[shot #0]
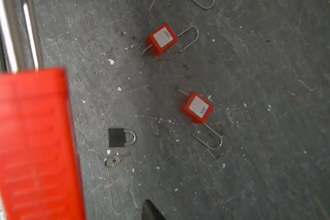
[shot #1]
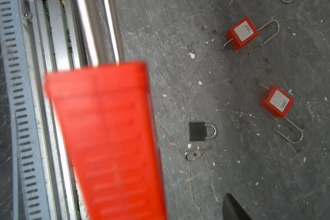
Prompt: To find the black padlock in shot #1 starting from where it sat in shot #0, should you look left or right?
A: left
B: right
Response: B

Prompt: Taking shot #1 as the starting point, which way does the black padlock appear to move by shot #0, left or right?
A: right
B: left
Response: B

